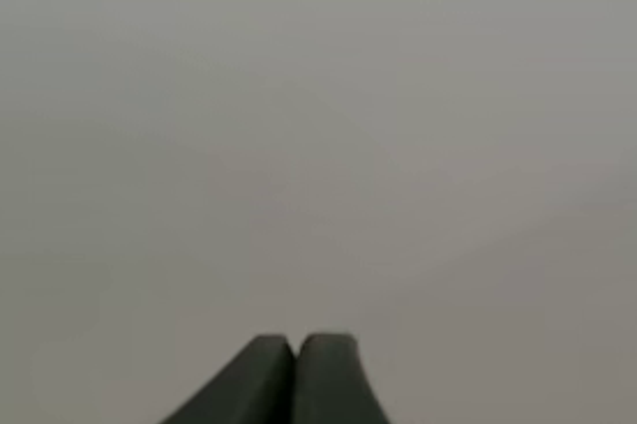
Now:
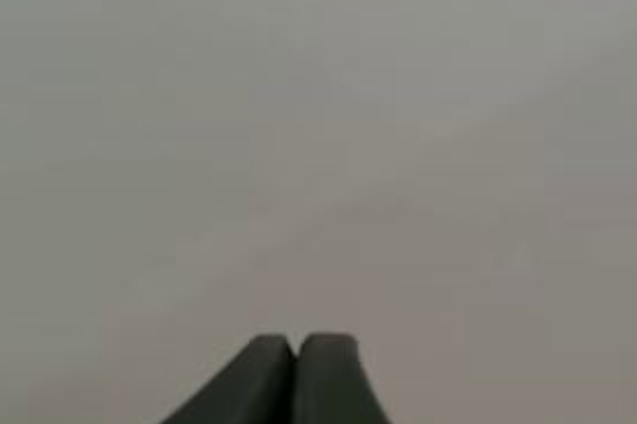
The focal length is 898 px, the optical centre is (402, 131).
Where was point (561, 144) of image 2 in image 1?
[513, 294]
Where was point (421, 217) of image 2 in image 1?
[373, 360]
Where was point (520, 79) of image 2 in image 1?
[476, 230]
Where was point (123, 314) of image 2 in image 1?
out of view
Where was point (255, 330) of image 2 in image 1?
out of view
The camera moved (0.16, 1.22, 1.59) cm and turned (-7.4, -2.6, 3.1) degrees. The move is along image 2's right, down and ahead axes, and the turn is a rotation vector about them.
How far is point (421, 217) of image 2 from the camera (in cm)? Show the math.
Match in image 1: (373, 360)
Lens distortion: small
With the camera's turn undone = (373, 360) rotated by (7.4, 2.6, -3.1) degrees = (423, 240)
Disparity in y = 240 - 217 = 23 px
Pixels from centre = 240 - 131 = 109 px
Depth = (focal length × move down - pixels from centre × move ahead) / disparity = (898 × 1.22 - 109 × 1.59) / 23 = (1095.56 - 173.31) / 23 = 922.25 / 23 = 40.1 cm
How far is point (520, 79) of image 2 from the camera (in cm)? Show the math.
Match in image 1: (476, 230)
Lens distortion: small
With the camera's turn undone = (476, 230) rotated by (7.4, 2.6, -3.1) degrees = (519, 109)
Disparity in y = 109 - 79 = 30 px
Pixels from centre = 109 - 131 = -22 px
Depth = (focal length × move down - pixels from centre × move ahead) / disparity = (898 × 1.22 - (-22) × 1.59) / 30 = (1095.56 - (-34.98)) / 30 = 1130.54 / 30 = 37.7 cm
